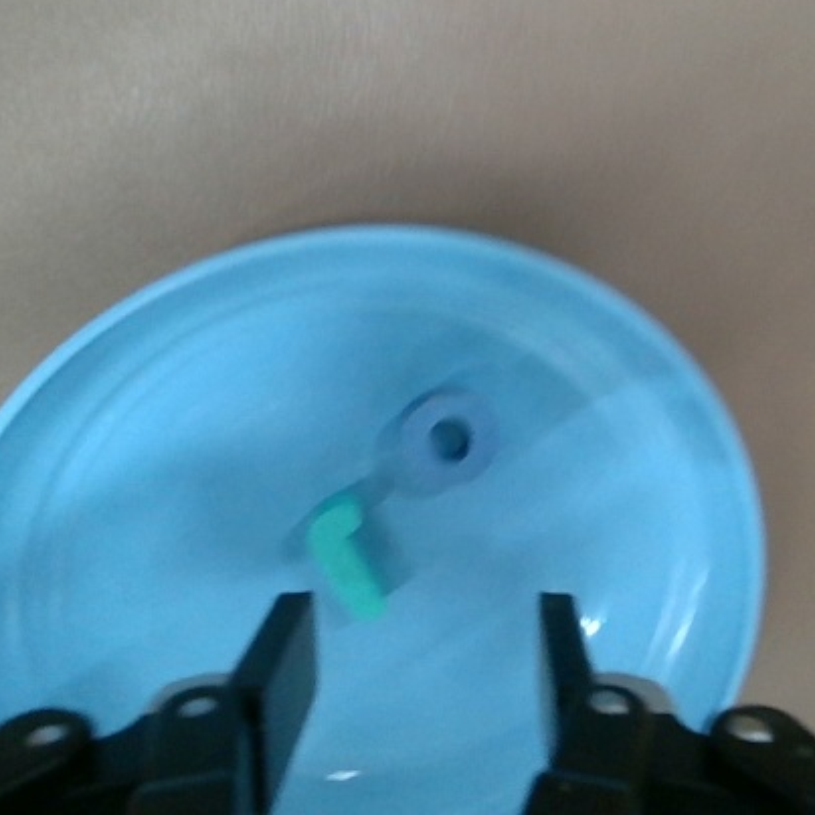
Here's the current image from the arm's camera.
1. To aim at the blue plate @ (122,454), where should the TCP go, across and up or down (cm)? No need to be exact.
left by 7 centimetres, up by 3 centimetres
2. Approach-axis distance from fingertips to the blue plate @ (122,454), please. Answer in cm. No need to be exact.
2 centimetres
